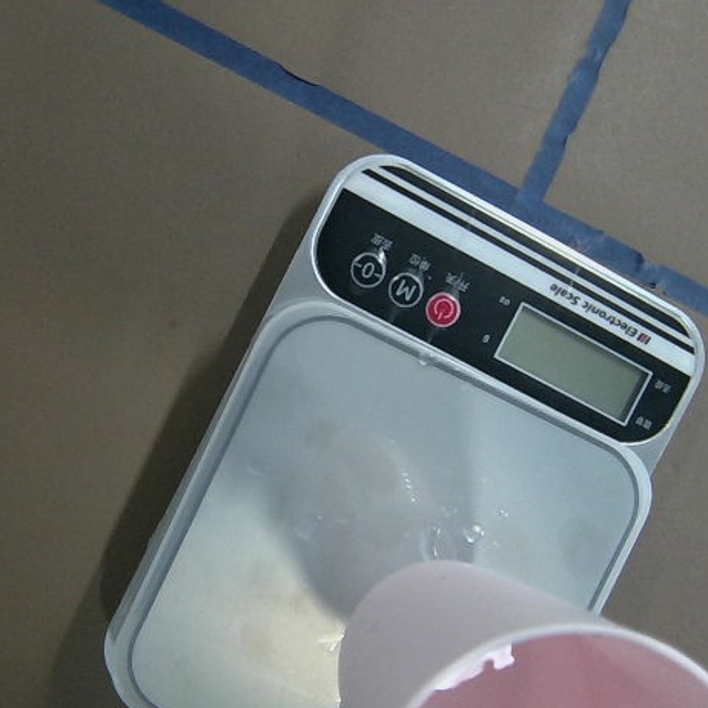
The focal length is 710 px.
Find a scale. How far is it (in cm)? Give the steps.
Position in the image: (455, 390)
Edges: (219, 410), (603, 604)
Span in pixels = sqrt((603 - 219)^2 + (604 - 410)^2) = 430 px
Physical span ≈ 14.5 cm
Depth = focal length * physical span / span in pixels = 710 * 14.5 / 430 = 23.9 cm
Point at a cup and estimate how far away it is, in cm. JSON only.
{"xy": [455, 651], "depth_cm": 15.9}
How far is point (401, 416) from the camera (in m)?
0.232
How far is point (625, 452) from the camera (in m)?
0.238
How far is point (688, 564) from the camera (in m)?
0.281
